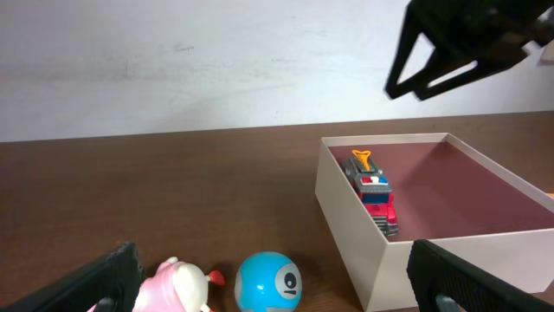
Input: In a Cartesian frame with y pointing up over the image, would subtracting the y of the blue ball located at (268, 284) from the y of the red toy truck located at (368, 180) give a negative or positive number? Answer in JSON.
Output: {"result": "positive"}
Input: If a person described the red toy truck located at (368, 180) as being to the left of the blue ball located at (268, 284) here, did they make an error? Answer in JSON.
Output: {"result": "yes"}
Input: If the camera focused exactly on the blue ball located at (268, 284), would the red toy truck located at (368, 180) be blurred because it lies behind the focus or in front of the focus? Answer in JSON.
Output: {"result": "behind the focus"}
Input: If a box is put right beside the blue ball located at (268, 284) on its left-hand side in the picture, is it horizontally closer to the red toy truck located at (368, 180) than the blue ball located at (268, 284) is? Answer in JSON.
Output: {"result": "no"}
